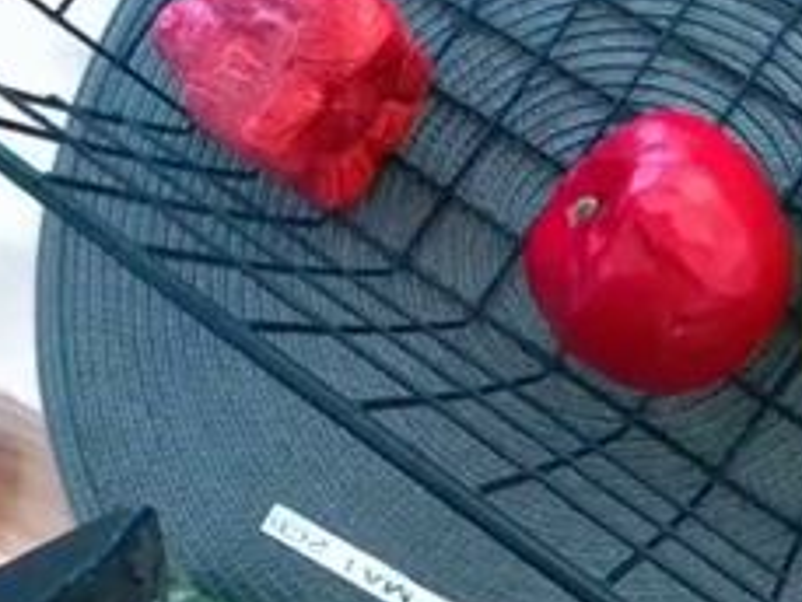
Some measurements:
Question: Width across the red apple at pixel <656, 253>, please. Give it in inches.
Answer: The red apple at pixel <656, 253>: about 2.6in.

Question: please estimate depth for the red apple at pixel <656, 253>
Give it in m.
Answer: 0.267m.

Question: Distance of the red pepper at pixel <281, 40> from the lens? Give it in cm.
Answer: Approximately 30.6cm.

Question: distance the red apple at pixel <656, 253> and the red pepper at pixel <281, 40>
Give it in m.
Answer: About 0.119m apart.

